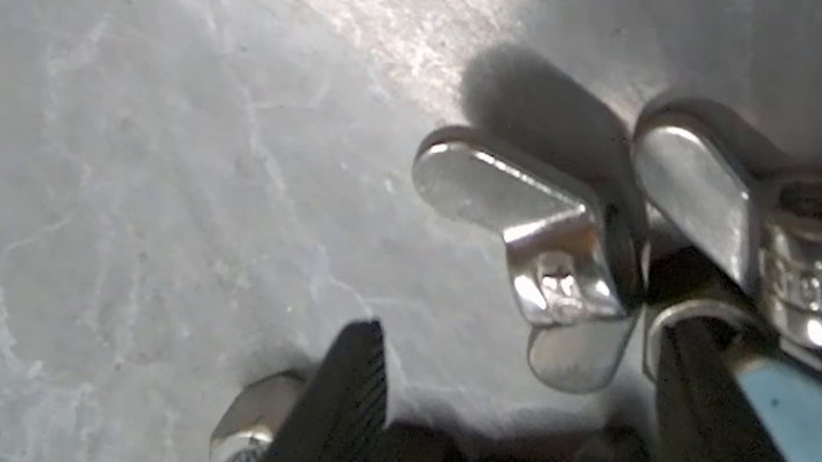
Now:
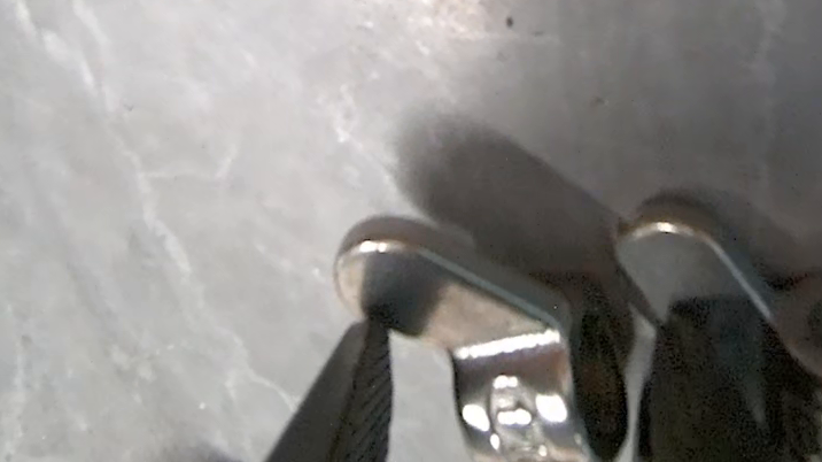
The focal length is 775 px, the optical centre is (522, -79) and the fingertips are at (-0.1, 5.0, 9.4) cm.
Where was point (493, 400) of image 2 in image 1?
[539, 270]
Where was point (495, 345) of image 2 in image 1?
[540, 223]
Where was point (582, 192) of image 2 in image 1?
[606, 107]
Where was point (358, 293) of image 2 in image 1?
[428, 189]
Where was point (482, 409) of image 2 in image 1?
[530, 279]
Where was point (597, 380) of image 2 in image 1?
[621, 253]
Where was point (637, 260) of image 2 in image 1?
[647, 159]
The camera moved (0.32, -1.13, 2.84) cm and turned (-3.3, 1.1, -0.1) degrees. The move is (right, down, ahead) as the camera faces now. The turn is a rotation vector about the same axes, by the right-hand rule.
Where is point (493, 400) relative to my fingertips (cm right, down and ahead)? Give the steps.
Same point in image 1: (539, 270)
Lens distortion: small
With the camera's turn undone = (539, 270) rotated by (3.3, -1.1, 0.1) degrees = (523, 218)
Shift in y = 218 − 400 = -182 px
Pixels from centre = 218 − (-79) = 297 px
Depth = (focal length × move down − pixels from centre × move ahead) ÷ shift = (775 × (-1.13) − 297 × 2.84) ÷ (-182) = (-875.75 − 843.48) ÷ (-182) = -1719.23 ÷ (-182) = 9.4 cm
Right of the camera ≈ -0.4 cm
Down from the camera ≈ 5.5 cm
From the fingertips = (right, down, depth) − fingertips = (-0.4, 5.5, 9.4) − (-0.1, 5.0, 9.4) = (-0.3, 0.5, 0.0) cm
If I closed now, would that point be between the fingertips? yes
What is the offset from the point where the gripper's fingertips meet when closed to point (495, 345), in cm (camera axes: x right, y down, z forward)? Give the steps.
Same point in image 1: (540, 223)
Lens distortion: small
With the camera's turn undone = (540, 223) rotated by (3.3, -1.1, 0.1) degrees = (524, 173)
Shift in y = 173 − 345 = -172 px
Pixels from centre = 173 − (-79) = 252 px
Depth = (focal length × move down − pixels from centre × move ahead) ÷ shift = (775 × (-1.13) − 252 × 2.84) ÷ (-172) = (-875.75 − 715.68) ÷ (-172) = -1591.43 ÷ (-172) = 9.3 cm
Right of the camera ≈ -0.3 cm
Down from the camera ≈ 4.7 cm
From the fingertips = (right, down, depth) − fingertips = (-0.3, 4.7, 9.3) − (-0.1, 5.0, 9.4) = (-0.2, -0.3, -0.1) cm
If I closed now, would that point be between the fingertips? yes
